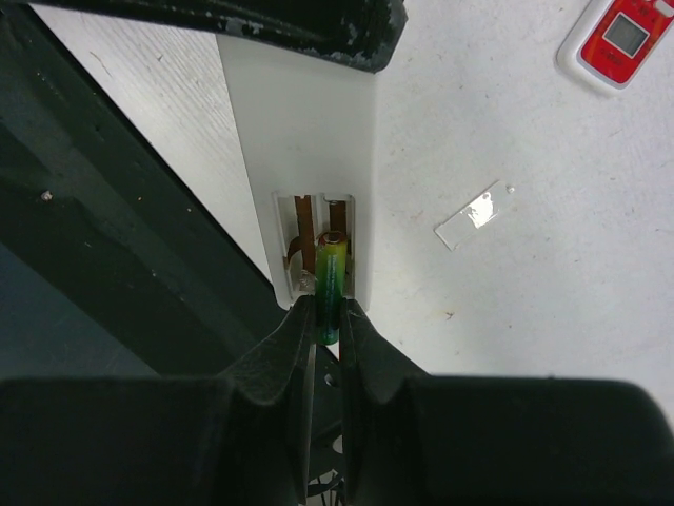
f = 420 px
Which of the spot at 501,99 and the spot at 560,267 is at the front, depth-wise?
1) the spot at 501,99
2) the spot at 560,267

1)

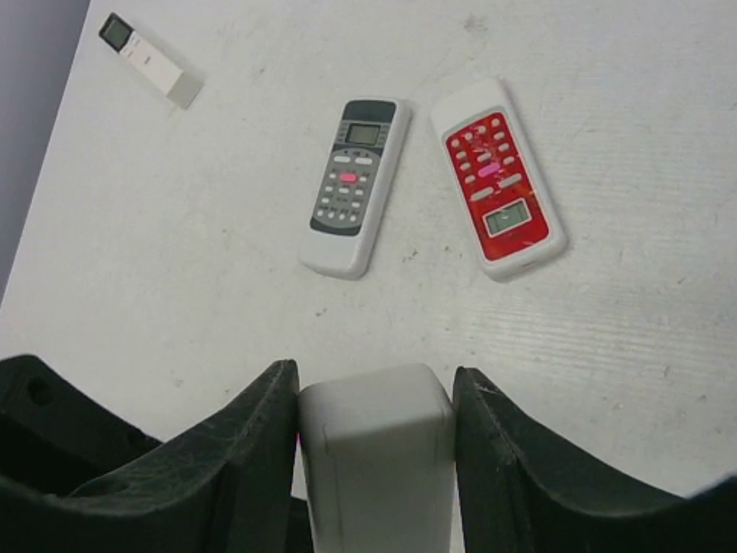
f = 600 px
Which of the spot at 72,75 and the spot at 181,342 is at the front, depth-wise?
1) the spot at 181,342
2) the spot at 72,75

1)

